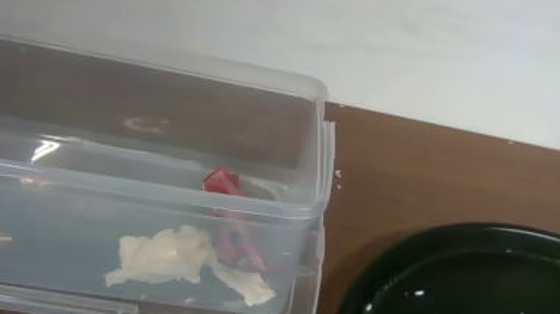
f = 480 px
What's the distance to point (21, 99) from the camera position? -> 43.8 centimeters.
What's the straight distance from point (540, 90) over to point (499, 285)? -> 33.7 centimeters.
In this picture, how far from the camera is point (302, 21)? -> 58.1 centimeters.
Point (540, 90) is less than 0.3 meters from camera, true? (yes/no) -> No.
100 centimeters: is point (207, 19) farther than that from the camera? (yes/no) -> No.
